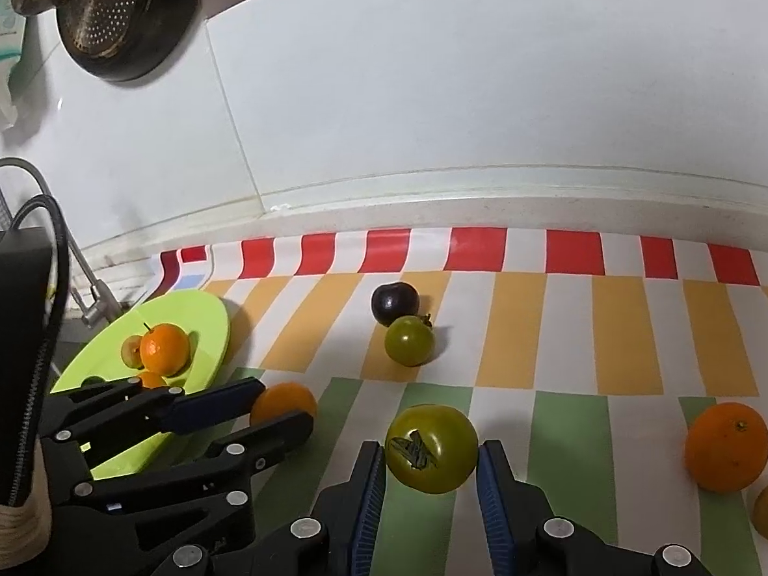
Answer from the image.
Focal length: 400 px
Which is it in the photo: is the bigger orange citrus located at (726, 445) to the left or to the right of the large green tomato located at (430, 442)? Right.
Does the large green tomato located at (430, 442) measure narrower than 0.05 m? Answer yes or no. Yes.
